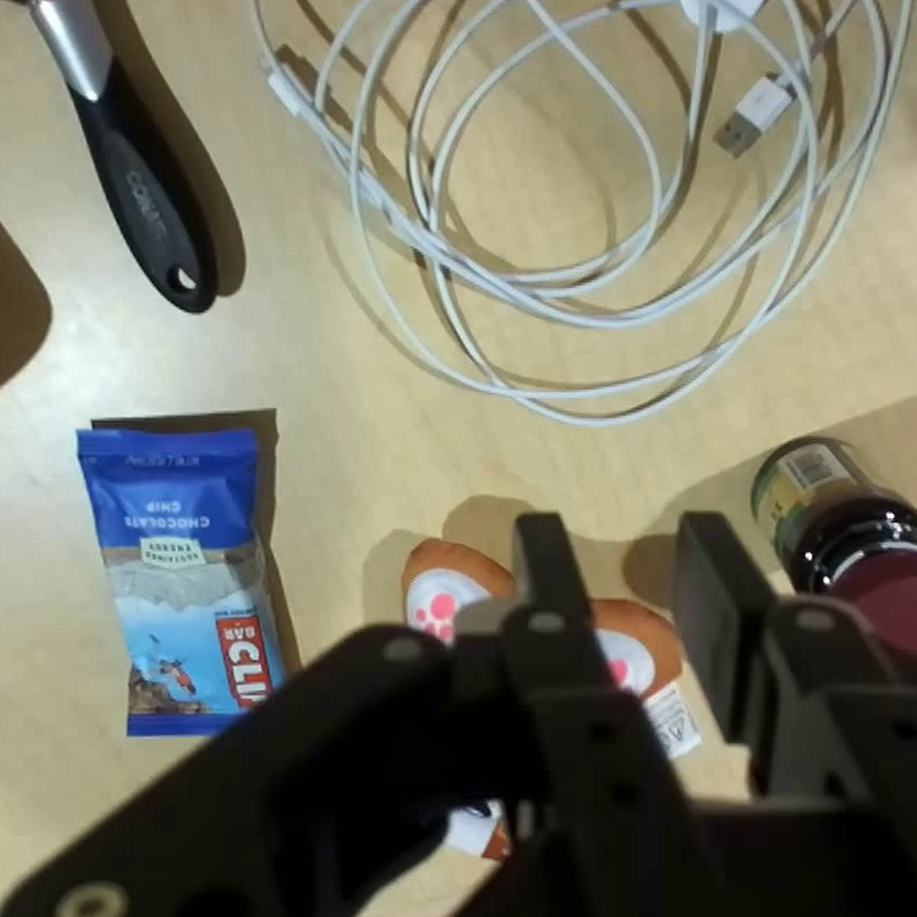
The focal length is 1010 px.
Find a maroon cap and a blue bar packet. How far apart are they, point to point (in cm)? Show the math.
Maroon cap: at (899, 585), depth: about 29.6 cm
Blue bar packet: at (169, 480), depth: about 38.7 cm
Gap in the image plane: about 24.2 cm
Depth gap = 38.7 - 29.6 = 9.1 cm
Straight-line distance = sqrt(gap in the image plane^2 + depth gap^2) = sqrt(24.2^2 + 9.1^2) = 25.9 cm
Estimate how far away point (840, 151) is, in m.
0.350
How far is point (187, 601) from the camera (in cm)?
39.9
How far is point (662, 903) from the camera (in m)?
0.074
